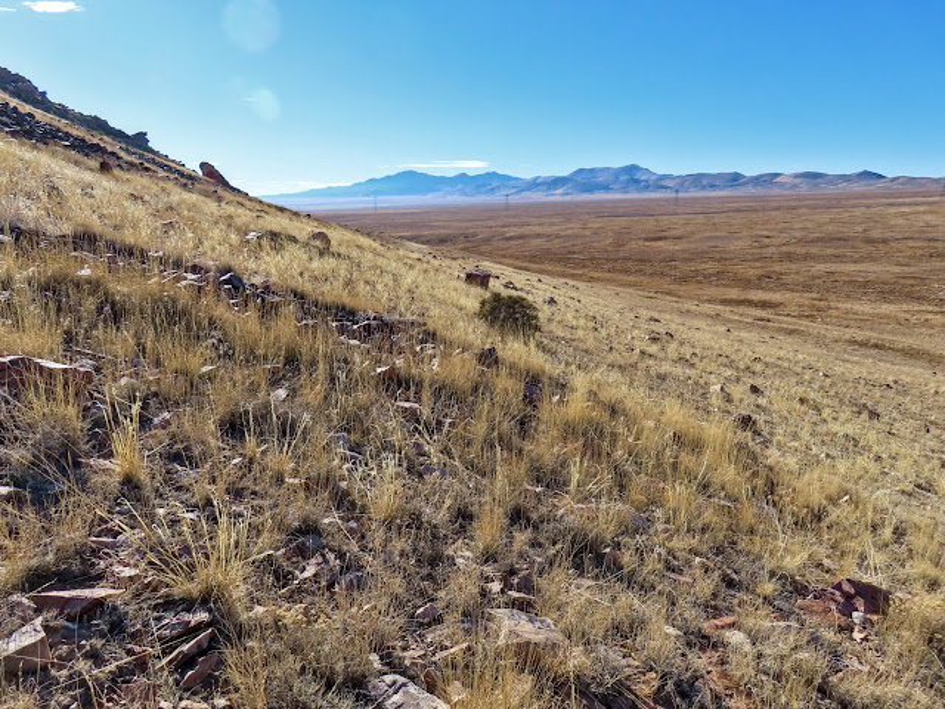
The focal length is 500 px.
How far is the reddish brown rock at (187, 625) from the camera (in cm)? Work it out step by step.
Edge pixels: (155, 636), (210, 612)
True size: about 25.9 cm
Size in pixels = sqrt((210 - 155)^2 + (636 - 612)^2) = 60 px
Depth = focal length * true size / size in pixels = 500 * 25.9 / 60 = 215.8 cm
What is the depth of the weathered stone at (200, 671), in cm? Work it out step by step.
Edge pixels: (181, 688), (219, 654)
True size: about 20.3 cm
Size in pixels = sqrt((219 - 181)^2 + (688 - 654)^2) = 51 px
Depth = focal length * true size / size in pixels = 500 * 20.3 / 51 = 199.0 cm
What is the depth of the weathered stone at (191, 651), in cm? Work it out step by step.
Edge pixels: (160, 667), (215, 632)
True size: about 26.8 cm
Size in pixels = sqrt((215 - 160)^2 + (667 - 632)^2) = 65 px
Depth = focal length * true size / size in pixels = 500 * 26.8 / 65 = 206.2 cm
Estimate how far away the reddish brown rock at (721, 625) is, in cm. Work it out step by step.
Edge pixels: (700, 628), (738, 619)
True size: about 23.3 cm
Size in pixels = sqrt((738 - 700)^2 + (628 - 619)^2) = 39 px
Depth = focal length * true size / size in pixels = 500 * 23.3 / 39 = 298.7 cm
